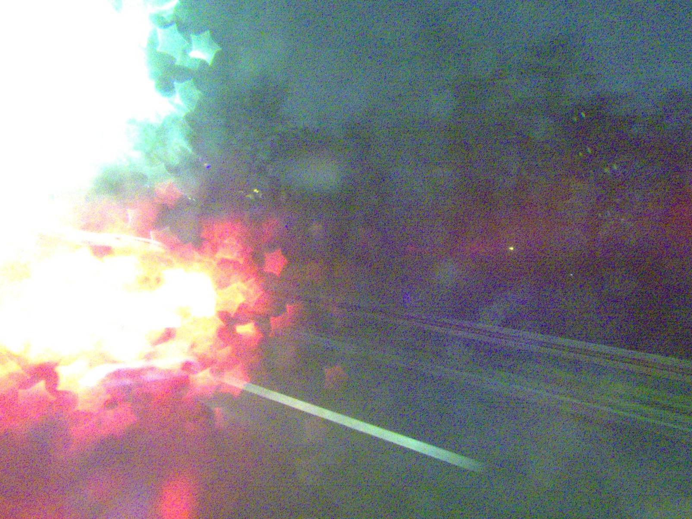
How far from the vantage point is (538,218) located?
17.5 metres

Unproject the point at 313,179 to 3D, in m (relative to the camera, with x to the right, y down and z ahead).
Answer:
(-1.76, -4.20, 23.36)

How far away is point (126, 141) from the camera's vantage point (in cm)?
1506

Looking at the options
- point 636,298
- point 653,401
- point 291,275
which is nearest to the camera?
point 653,401

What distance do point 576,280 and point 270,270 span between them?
48.0 feet

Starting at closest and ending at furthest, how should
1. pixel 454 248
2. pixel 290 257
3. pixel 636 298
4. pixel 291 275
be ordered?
pixel 636 298 → pixel 454 248 → pixel 291 275 → pixel 290 257

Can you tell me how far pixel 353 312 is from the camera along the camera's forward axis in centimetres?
895

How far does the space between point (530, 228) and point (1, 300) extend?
48.2ft

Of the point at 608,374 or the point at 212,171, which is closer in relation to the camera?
the point at 608,374

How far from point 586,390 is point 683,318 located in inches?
292

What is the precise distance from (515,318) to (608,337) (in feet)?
9.39

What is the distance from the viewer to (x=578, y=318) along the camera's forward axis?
12.2 metres

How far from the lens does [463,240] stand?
1508 cm

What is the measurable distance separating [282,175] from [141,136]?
9.34 metres

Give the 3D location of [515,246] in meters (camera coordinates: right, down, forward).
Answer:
(6.14, -0.45, 15.55)

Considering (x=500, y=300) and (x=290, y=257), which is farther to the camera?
(x=290, y=257)

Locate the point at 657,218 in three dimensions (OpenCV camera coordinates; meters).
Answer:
(14.77, -1.88, 20.51)

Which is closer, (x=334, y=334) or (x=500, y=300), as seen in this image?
(x=334, y=334)

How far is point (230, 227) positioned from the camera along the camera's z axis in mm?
34452

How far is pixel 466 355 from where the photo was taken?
8459 millimetres

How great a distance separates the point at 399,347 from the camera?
8335 millimetres

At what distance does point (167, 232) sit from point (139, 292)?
3292 cm

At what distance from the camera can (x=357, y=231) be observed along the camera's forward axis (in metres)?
23.1
